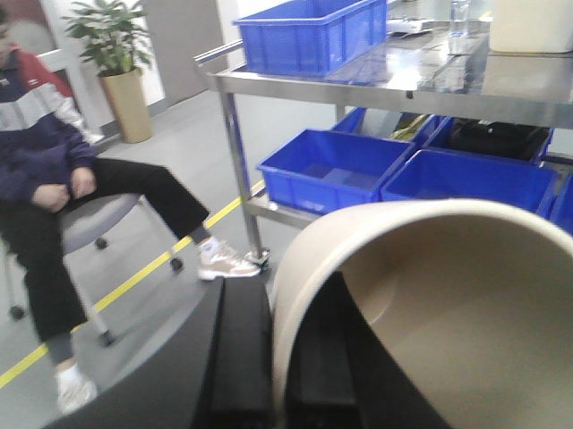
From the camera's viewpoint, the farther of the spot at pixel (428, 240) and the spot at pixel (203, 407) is the spot at pixel (428, 240).
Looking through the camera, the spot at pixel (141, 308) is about 1.83 m away.
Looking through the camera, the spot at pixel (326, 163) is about 1.82 m away.
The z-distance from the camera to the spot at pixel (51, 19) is 2.99 m.
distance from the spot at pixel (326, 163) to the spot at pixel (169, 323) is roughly 0.89 m
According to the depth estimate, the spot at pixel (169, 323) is 1.73 m from the camera.
